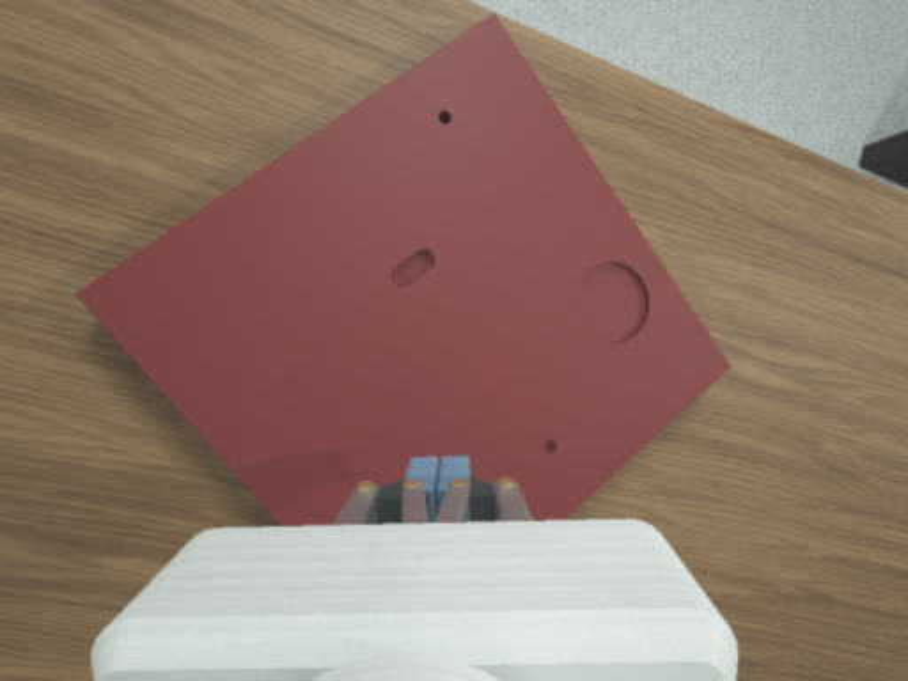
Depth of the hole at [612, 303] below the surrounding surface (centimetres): 0.3
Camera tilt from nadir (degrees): 12
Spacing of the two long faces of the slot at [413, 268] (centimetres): 1.0
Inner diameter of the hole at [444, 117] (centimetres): 0.6
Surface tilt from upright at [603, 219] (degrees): 90
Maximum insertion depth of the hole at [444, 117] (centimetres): 0.9
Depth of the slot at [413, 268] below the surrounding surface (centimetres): 0.4
